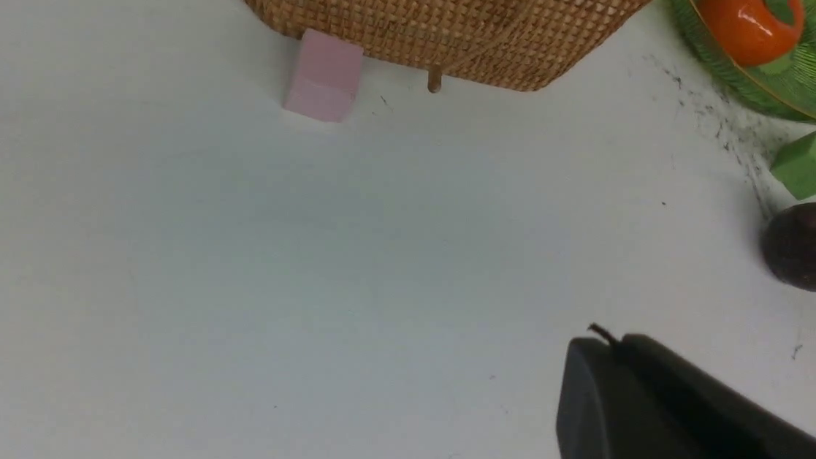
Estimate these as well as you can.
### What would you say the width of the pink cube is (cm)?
3.6 cm

